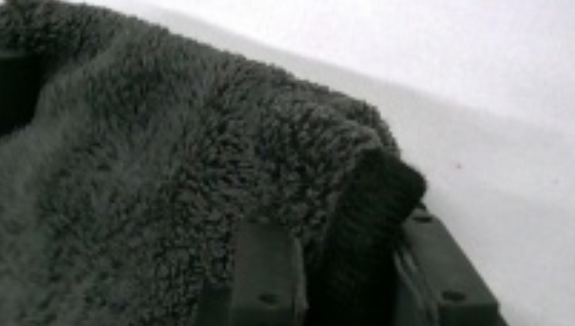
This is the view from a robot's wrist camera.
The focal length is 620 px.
How far back from the spot at pixel (396, 215) is the spot at pixel (539, 112) along the optical axis? A rough figure will do.
Answer:
~3 centimetres
Depth reading at the spot at pixel (553, 244)? A rough figure will do.
Answer:
~11 centimetres
Give me the direct distance from the spot at pixel (47, 95) to the spot at pixel (396, 215). A rough figure will do.
Answer:
~10 centimetres
